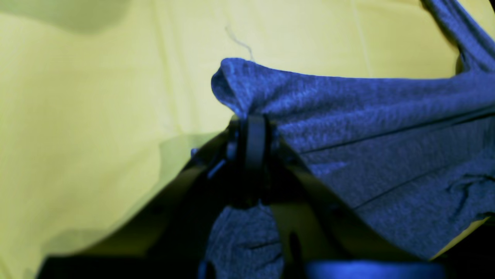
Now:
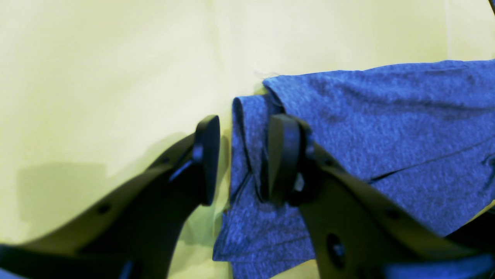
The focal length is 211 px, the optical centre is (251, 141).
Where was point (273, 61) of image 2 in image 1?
hidden
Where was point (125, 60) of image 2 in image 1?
[115, 158]
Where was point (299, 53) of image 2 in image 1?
hidden
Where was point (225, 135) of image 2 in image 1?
hidden
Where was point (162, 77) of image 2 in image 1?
[143, 166]
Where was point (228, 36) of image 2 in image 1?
[191, 128]
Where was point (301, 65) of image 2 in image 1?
hidden
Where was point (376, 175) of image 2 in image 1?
hidden
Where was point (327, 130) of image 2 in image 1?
hidden
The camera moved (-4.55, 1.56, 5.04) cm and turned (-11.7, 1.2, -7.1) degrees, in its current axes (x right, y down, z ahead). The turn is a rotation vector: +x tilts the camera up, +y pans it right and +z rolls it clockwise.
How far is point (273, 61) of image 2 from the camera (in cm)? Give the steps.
Same point in image 1: hidden, so can't triangulate
Estimated depth ≈ 17.8 cm
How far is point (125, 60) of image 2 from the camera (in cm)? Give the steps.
Same point in image 1: (115, 158)
Lens distortion: small
Without the rotation = (115, 158) rotated by (11.7, -1.2, 7.1) degrees = (108, 97)
Disparity in y = 97 - 60 = 37 px
Pixels from centre = 97 - 141 = -44 px
Depth = (focal length × move down - pixels from centre × move ahead) / disparity = (211 × 1.56 - (-44) × 5.04) / 37 = (329.16 - (-221.76)) / 37 = 550.92 / 37 = 14.9 cm
